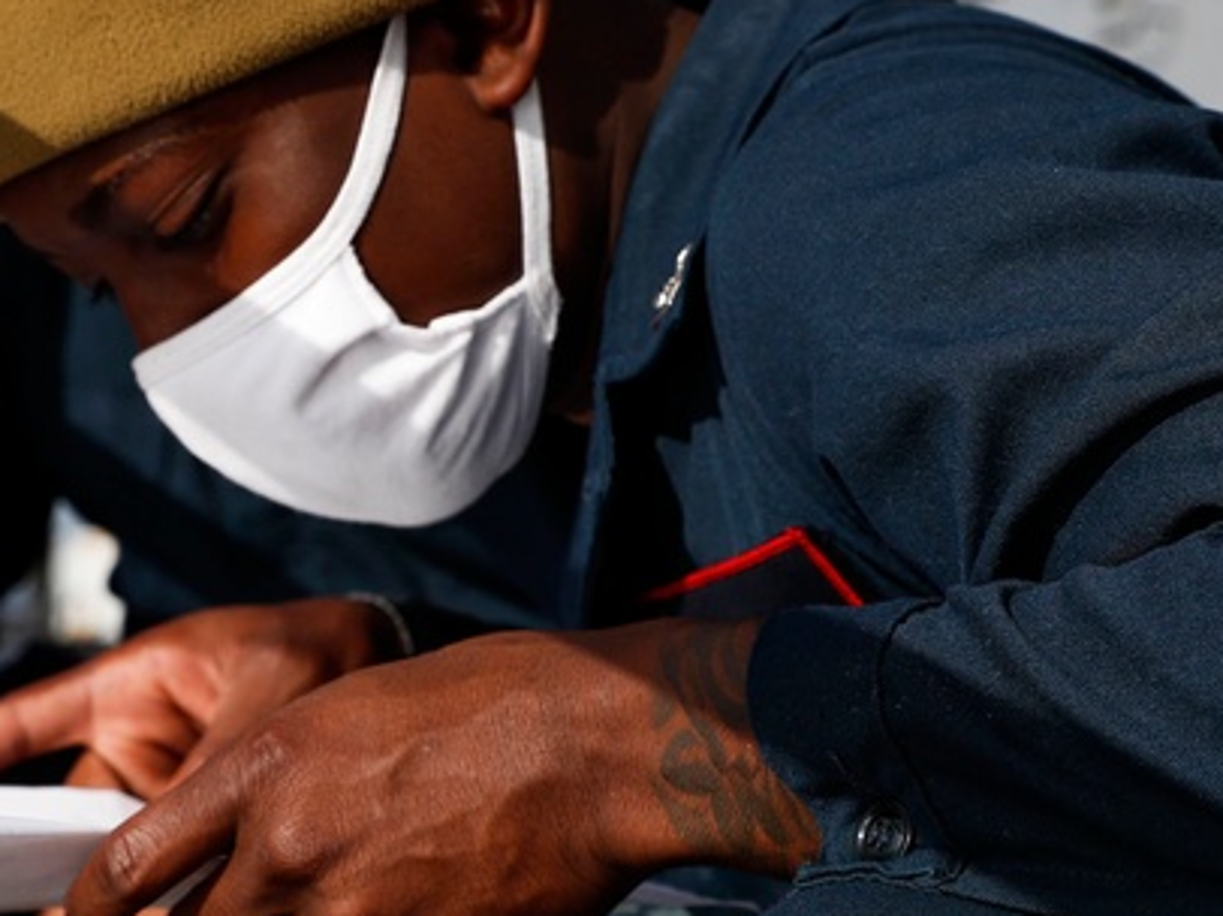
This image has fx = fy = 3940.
For the mask ear loop at (534, 200) and the navy blue uniform sleeve at (1215, 552), which is farther from the camera?
Answer: the mask ear loop
